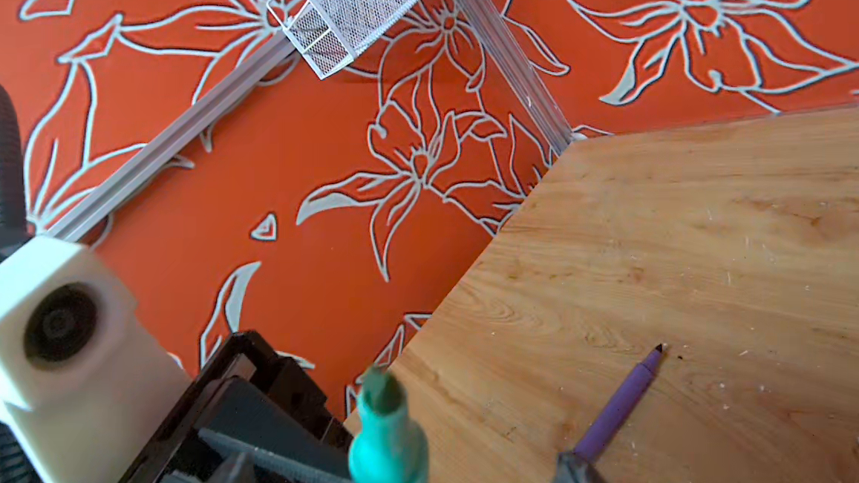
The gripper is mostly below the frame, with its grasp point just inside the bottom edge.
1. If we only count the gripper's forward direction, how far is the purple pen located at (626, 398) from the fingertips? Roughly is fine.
241 mm.
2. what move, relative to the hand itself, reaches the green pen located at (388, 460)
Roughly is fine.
Left: 2 mm, then up: 10 mm, then back: 4 mm.
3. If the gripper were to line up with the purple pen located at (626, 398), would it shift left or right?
Right.
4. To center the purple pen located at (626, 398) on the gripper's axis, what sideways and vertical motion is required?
Right: 192 mm, then down: 249 mm.
